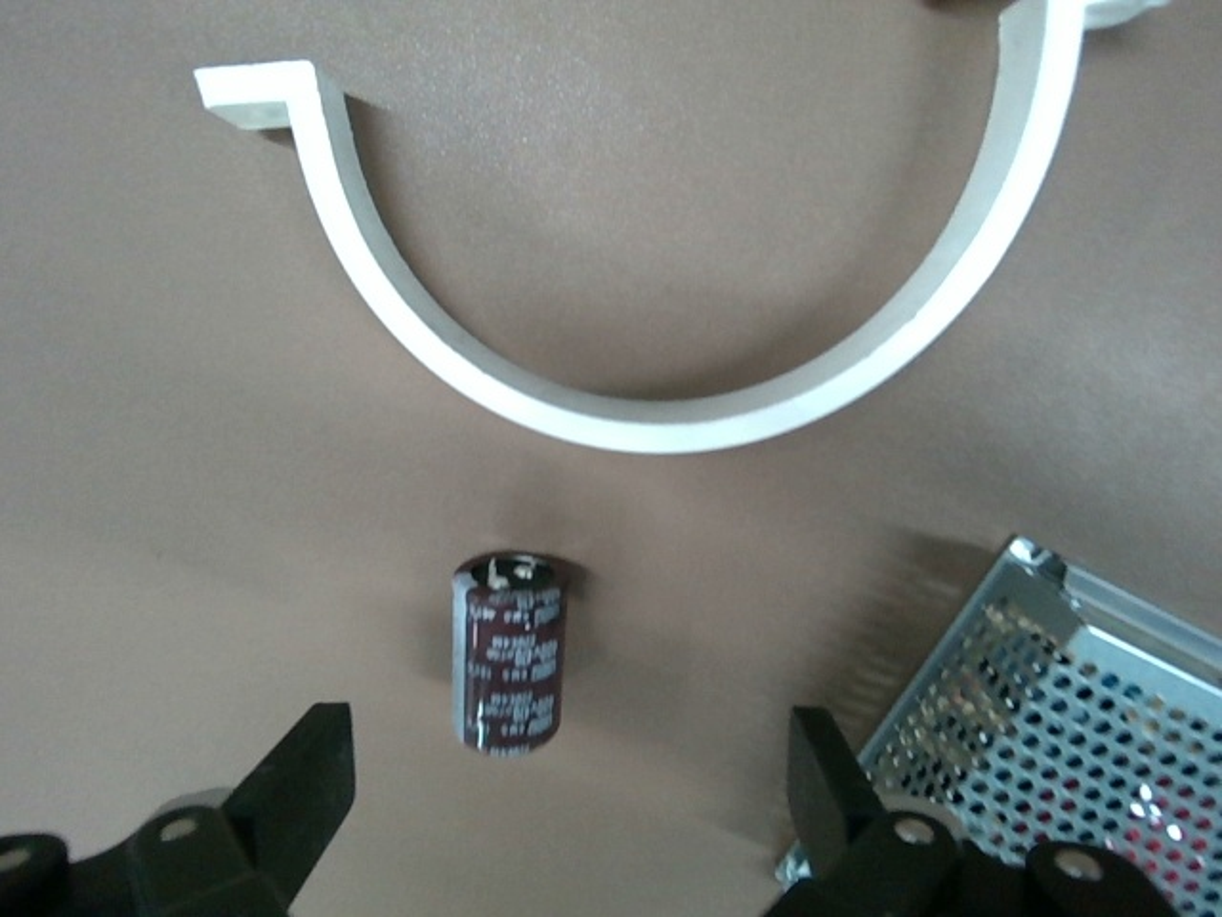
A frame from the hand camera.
Measured end to end, the capacitor is approximately 5.3 cm.
Along the camera's viewing axis, the capacitor is 18.5 cm out.
The span of the capacitor from edge to edge is 2.8 cm.
